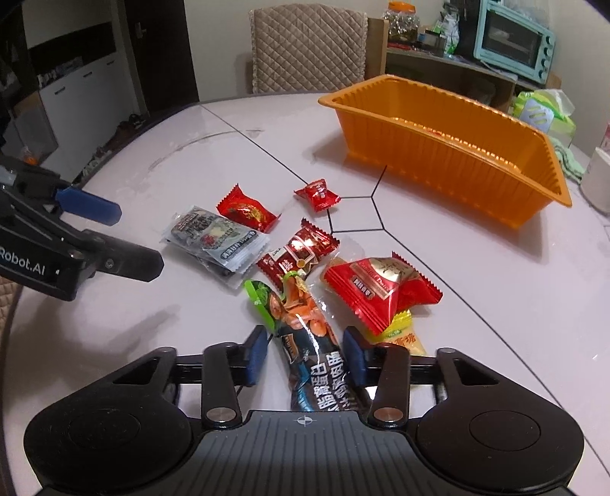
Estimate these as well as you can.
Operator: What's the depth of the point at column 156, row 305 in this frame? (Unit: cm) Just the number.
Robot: 19.2
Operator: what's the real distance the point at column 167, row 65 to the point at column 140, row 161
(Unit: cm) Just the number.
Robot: 267.5
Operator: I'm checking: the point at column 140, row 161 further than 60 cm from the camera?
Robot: nope
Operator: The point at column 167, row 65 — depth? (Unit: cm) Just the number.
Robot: 203.0
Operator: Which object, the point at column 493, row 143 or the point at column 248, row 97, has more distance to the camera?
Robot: point at column 248, row 97
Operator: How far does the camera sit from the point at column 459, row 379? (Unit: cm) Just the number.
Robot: 6.7
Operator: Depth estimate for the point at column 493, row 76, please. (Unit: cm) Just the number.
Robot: 81.4
